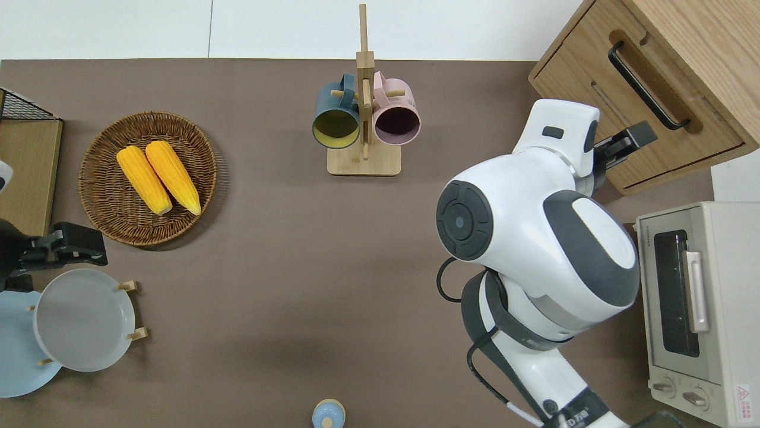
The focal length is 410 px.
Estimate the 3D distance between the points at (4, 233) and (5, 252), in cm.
1.8
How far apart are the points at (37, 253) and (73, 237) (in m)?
0.034
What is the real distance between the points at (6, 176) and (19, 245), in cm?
8.0
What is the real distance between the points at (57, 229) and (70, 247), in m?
0.022
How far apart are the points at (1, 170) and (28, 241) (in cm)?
9.4
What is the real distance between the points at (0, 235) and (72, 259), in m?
0.085
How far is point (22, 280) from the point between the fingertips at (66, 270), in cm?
4.5
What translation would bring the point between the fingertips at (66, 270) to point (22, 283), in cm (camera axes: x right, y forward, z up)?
-3.8, -2.0, -1.2
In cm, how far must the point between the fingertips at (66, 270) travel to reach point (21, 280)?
4.6
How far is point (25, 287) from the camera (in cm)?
50.1
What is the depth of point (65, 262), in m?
0.458
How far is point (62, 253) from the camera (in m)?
0.460
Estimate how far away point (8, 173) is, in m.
0.364
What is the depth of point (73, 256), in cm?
46.7
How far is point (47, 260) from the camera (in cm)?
45.1
